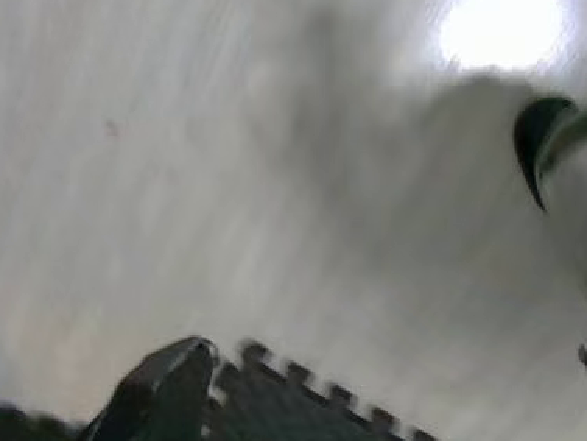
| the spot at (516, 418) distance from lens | 67 cm |
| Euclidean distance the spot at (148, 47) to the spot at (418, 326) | 38 cm |
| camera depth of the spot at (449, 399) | 68 cm |
